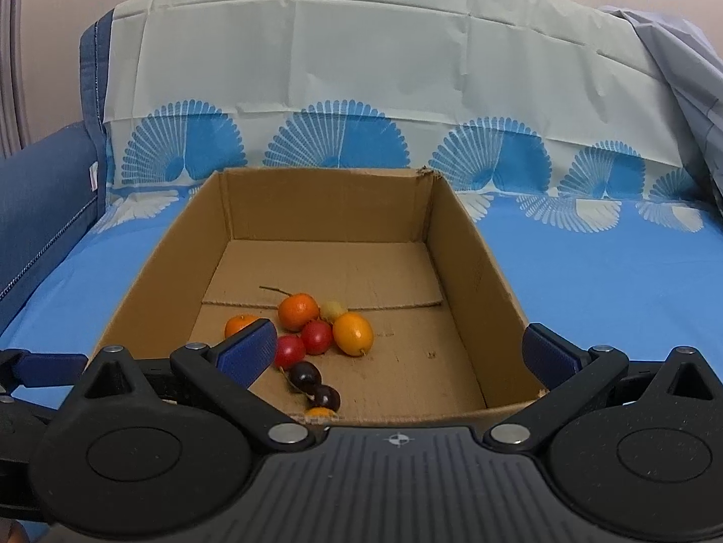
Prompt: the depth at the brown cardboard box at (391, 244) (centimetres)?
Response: 50.7cm

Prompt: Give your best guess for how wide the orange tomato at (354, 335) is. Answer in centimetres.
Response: 4.1cm

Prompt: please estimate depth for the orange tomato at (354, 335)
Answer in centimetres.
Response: 32.5cm

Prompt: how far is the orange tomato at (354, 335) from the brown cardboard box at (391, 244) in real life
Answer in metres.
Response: 0.199m

